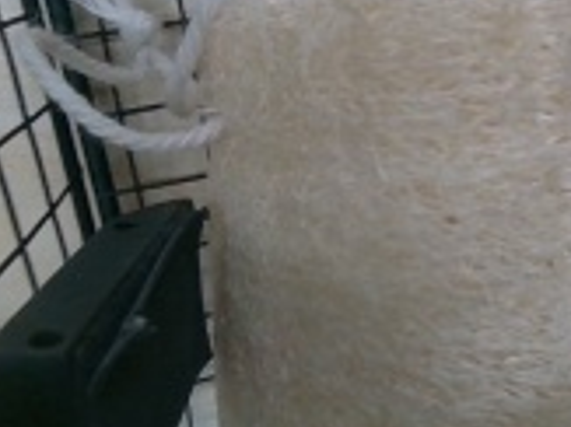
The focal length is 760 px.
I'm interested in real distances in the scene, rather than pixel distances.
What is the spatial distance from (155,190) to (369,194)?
71 millimetres

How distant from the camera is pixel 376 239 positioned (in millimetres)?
66

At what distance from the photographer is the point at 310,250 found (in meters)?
0.07

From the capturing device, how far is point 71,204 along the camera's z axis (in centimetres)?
14.0

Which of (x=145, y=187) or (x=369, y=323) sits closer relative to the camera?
(x=369, y=323)

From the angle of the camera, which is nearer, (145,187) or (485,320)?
(485,320)

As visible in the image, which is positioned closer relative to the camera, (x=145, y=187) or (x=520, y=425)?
(x=520, y=425)

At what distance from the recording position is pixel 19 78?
13.3cm

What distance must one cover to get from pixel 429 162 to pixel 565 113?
1.2 cm

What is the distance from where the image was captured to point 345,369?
0.229 feet

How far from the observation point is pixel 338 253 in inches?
2.70

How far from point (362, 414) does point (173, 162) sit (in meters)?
0.07

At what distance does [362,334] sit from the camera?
2.69 inches

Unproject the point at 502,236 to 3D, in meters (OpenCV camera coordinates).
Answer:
(0.019, 0.002, 0.063)

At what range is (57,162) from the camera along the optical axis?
0.14m

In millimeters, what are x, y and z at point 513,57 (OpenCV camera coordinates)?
(19, -13, 61)

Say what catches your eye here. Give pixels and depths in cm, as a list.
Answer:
- cream loofah sponge (450, 253): 6.4 cm
